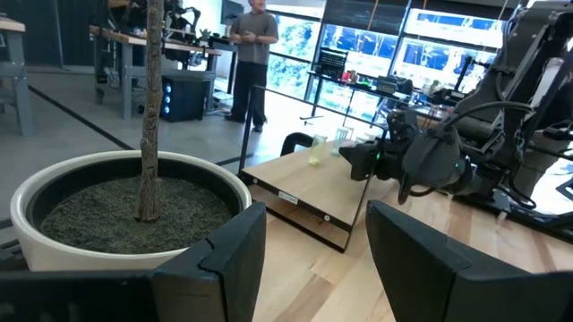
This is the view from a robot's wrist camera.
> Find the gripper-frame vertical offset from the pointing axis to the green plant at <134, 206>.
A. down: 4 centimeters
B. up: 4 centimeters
A
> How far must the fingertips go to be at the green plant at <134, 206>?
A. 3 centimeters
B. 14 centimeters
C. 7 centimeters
B
